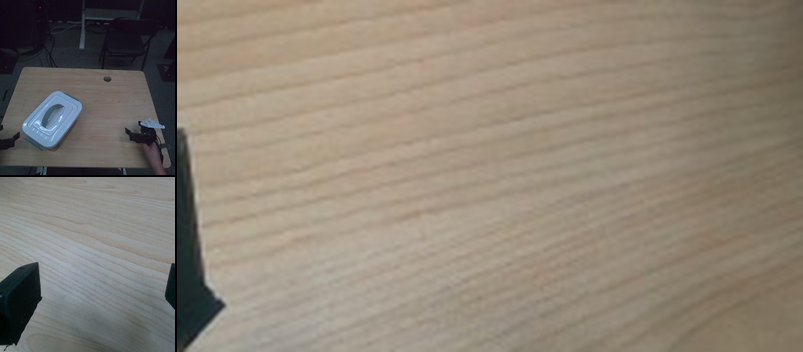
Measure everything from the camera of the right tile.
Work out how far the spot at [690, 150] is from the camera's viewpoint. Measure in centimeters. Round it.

Looks like 18 centimeters.

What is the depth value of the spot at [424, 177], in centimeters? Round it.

The spot at [424, 177] sits about 17 centimeters away.

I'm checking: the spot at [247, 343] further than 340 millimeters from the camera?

no

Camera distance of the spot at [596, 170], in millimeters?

177 millimeters, roughly.

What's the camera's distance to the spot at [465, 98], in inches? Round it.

Close to 7 inches.

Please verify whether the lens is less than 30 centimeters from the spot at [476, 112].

yes

